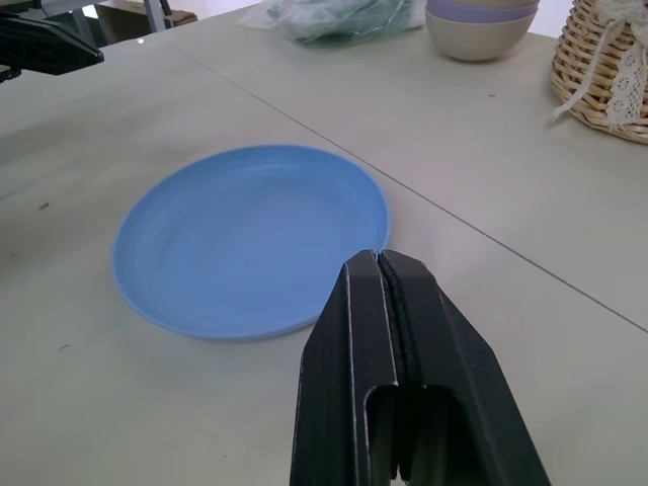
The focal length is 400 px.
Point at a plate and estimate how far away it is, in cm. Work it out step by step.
Position in the image: (235, 248)
Endpoints: (115, 242), (386, 242)
Span in pixels = 386 − 115 = 271 px
Real span ≈ 19.2 cm
Distance from the camera = focal length × real span / span in pixels = 400 × 19.2 / 271 = 28.3 cm
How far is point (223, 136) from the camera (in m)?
0.42
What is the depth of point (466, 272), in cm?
26.7
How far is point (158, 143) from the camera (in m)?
0.42
